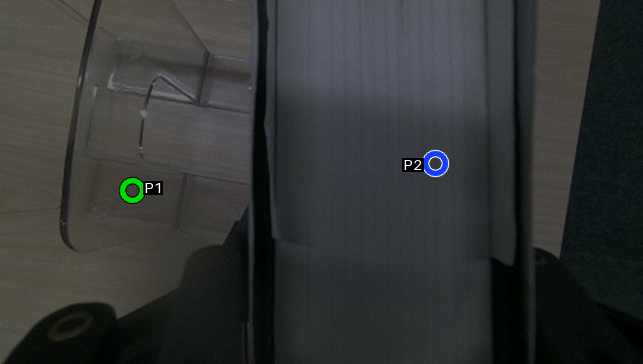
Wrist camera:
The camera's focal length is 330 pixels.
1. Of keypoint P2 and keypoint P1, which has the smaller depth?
Keypoint P2.
